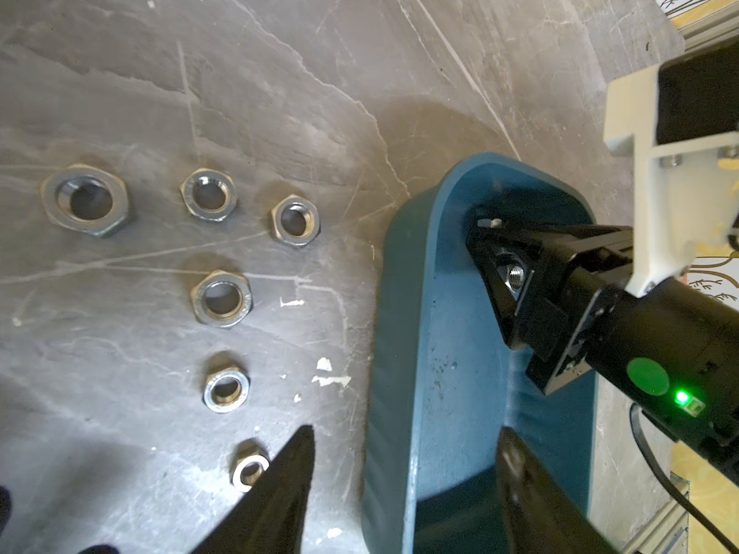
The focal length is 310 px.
Estimate depth: the surface at (507,461). Tell me briefly. -> Approximately 77 millimeters.
Distance of the surface at (130,69) relative to the surface at (616,527)? Tell me briefly. -> Best guess: 615 millimeters.
The surface at (130,69) — depth? Answer in a sentence. -> The depth is 141 millimeters.
What's the distance from my viewpoint to the surface at (530,520)? Answer in a sentence. -> The depth is 66 millimeters.
Can you tell how far the surface at (475,96) is from the camera? Tell me briefly. -> About 235 millimeters.
